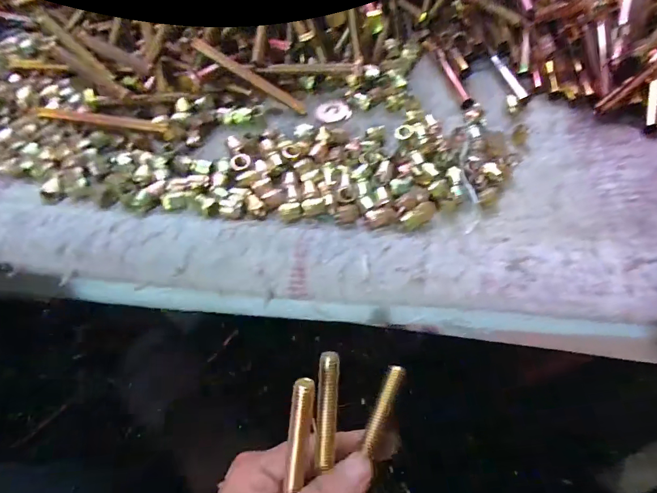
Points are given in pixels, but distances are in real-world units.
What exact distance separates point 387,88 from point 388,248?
6.00 inches

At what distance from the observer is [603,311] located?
22.9 cm

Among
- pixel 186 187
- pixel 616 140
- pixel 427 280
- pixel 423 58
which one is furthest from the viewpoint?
pixel 423 58

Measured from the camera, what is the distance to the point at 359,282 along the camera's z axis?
0.236 metres

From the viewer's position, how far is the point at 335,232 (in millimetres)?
256

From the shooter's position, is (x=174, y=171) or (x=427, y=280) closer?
(x=427, y=280)

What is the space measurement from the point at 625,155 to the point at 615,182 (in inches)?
1.14

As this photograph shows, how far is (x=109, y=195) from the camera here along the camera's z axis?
265mm

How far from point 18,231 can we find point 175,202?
0.095 meters

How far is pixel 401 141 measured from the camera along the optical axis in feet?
0.961

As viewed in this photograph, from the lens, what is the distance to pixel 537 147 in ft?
0.999

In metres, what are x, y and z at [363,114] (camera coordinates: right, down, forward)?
(0.028, -0.105, 0.318)

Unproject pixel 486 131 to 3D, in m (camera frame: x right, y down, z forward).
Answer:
(0.121, -0.088, 0.308)

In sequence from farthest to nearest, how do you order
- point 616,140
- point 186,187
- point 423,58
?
point 423,58 > point 616,140 > point 186,187

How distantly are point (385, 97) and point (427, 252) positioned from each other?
147 mm

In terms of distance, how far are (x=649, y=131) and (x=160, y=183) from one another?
0.354m

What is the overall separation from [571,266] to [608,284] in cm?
2.1

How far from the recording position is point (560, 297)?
229 mm

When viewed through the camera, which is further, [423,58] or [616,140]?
[423,58]

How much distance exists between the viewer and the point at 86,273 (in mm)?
243

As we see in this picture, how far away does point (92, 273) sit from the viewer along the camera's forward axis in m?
0.243

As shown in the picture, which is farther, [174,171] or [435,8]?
[435,8]

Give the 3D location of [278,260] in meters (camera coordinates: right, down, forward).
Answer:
(-0.030, 0.009, 0.247)
